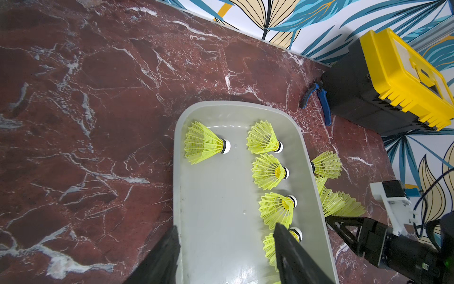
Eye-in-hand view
What's the depth to the lone shuttlecock at (204, 144)?
a. 86.6 in b. 19.7 in c. 41.3 in d. 9.4 in
d

Looking at this photo, what's the depth of the surface at (117, 114)?
a. 10.0 in b. 14.7 in
a

Please tell me the depth of the surface at (373, 201) as seen from the camera.
a. 29.9 in b. 18.7 in
b

